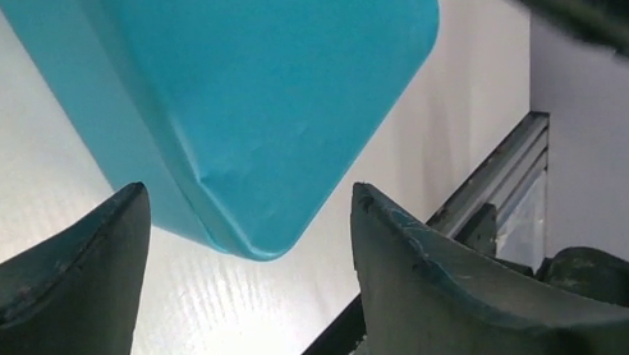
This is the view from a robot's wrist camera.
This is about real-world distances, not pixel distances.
How far off is point (505, 144) from point (381, 175)?
=> 28.7 centimeters
Looking from the camera, how much further away is point (77, 114) than point (413, 266)?
=> 9.8 centimeters
Tell me the distance from the viewpoint to point (260, 152).
=> 19.1 centimeters
